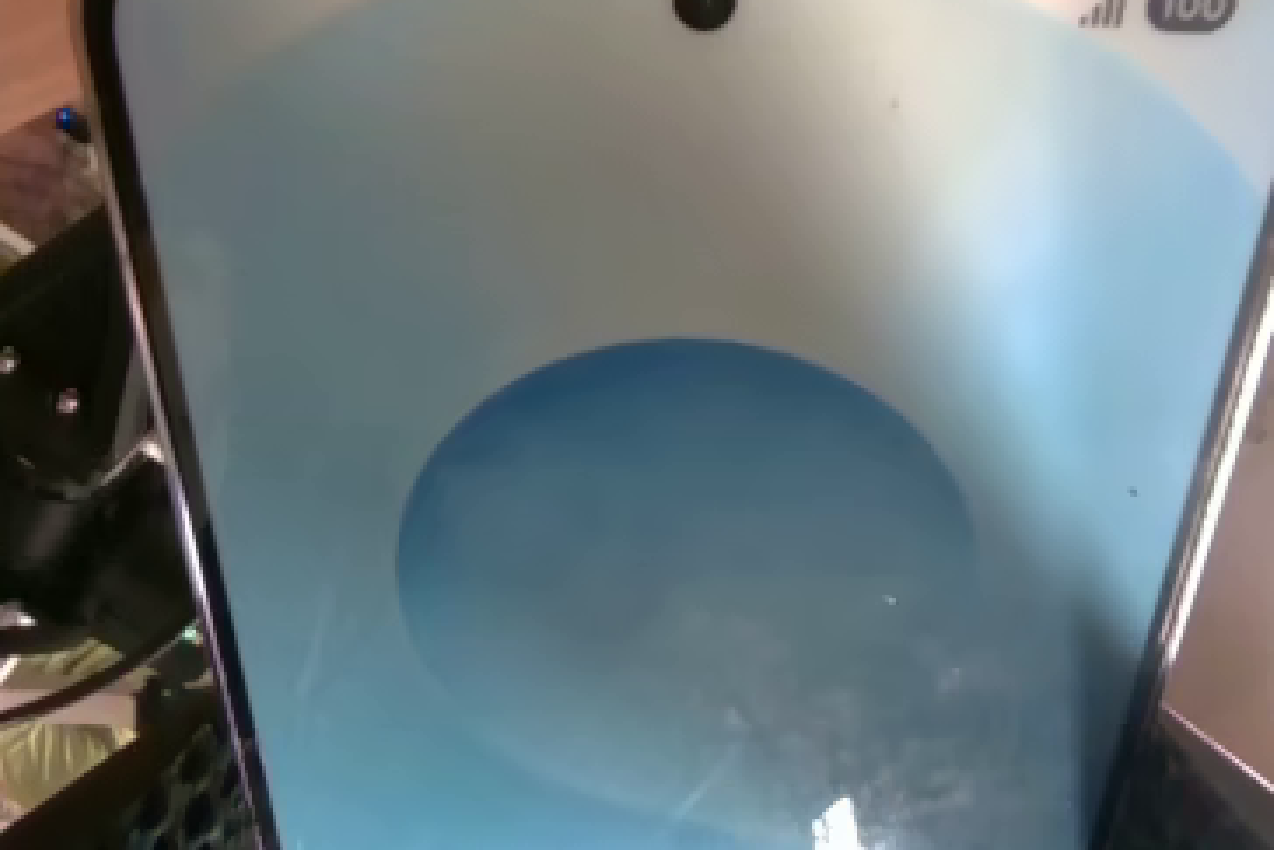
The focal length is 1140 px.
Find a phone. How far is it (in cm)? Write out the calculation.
Location: (705, 225)
Edge pixels: (166, 431), (1237, 431)
Span in the image = 1237 - 166 = 1071 px
Real span ≈ 6.9 cm
Depth = focal length × real span / span in the image = 1140 × 6.9 / 1071 = 7.3 cm
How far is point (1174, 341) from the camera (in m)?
0.07
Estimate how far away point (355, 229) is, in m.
0.07
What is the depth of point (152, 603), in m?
0.44
